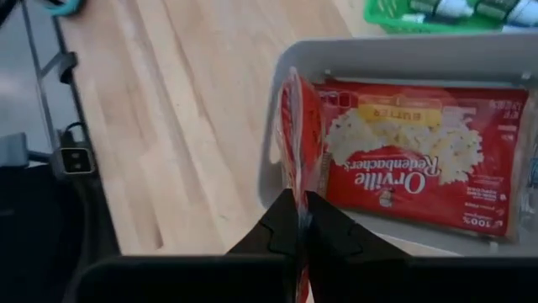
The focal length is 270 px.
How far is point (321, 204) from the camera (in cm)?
8.8
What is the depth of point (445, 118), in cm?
20.2
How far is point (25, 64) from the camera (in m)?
0.578
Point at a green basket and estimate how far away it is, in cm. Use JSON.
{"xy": [378, 15], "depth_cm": 21.4}
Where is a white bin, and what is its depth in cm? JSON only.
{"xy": [484, 60], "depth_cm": 17.0}
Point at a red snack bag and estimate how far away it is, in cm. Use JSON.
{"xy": [423, 141], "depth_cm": 20.8}
